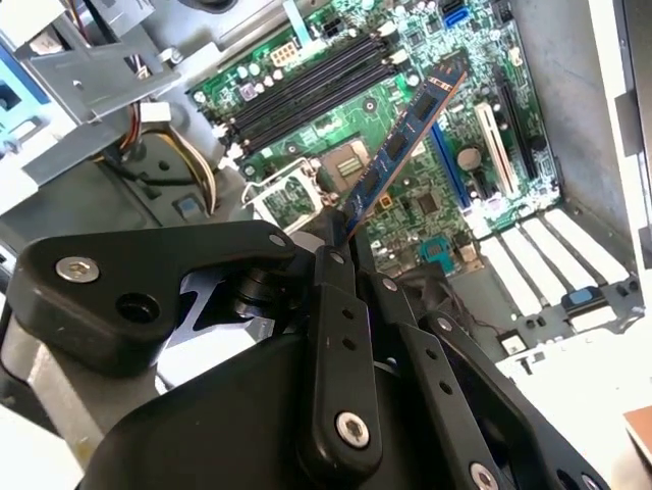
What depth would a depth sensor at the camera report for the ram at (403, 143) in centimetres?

14.3

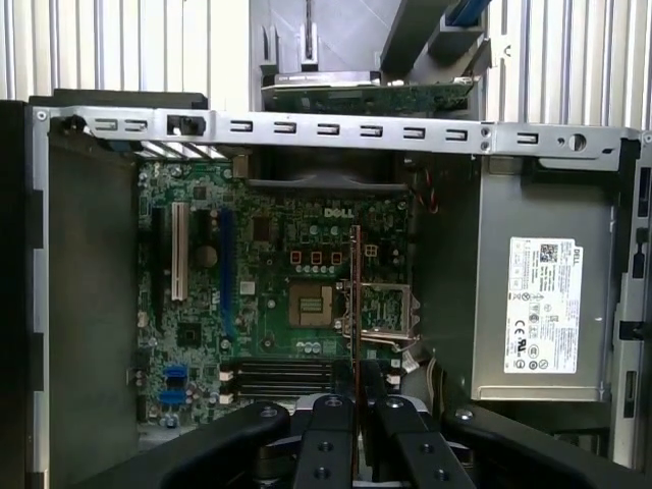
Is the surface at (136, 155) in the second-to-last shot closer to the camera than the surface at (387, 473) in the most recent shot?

nope

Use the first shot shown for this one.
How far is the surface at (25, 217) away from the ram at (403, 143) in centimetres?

24.4

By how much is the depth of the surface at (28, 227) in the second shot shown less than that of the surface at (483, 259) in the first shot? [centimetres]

15.7

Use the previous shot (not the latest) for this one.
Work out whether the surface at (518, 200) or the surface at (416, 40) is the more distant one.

surface at (518, 200)

